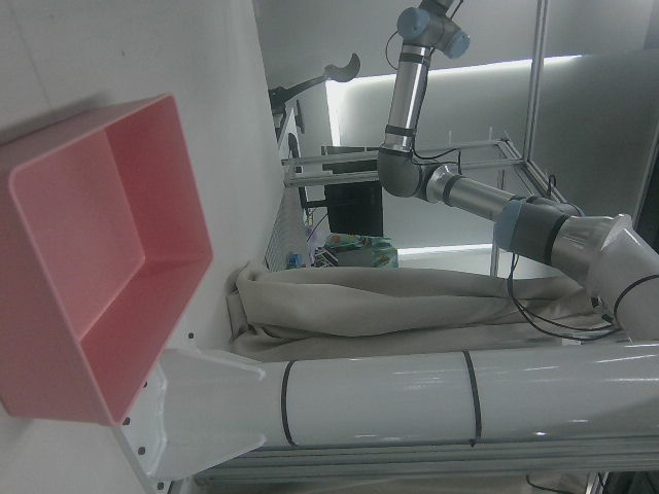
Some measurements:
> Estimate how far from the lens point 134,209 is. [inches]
~26.1 inches
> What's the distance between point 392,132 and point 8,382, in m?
~1.062 metres
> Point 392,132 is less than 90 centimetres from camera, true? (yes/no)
no
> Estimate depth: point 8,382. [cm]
~40.0 centimetres
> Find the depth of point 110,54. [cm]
~64.7 centimetres
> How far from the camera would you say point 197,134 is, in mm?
~952 millimetres
